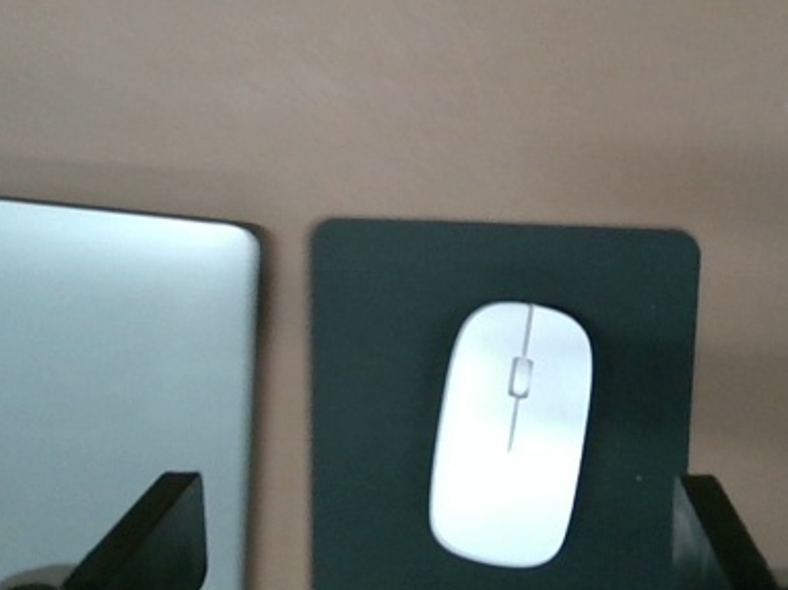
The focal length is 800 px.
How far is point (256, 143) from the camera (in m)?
0.334
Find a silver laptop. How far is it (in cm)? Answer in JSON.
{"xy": [31, 359], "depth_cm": 34.3}
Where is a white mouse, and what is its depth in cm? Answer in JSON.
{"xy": [512, 423], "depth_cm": 31.8}
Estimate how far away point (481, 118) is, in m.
0.326
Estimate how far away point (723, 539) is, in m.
0.125
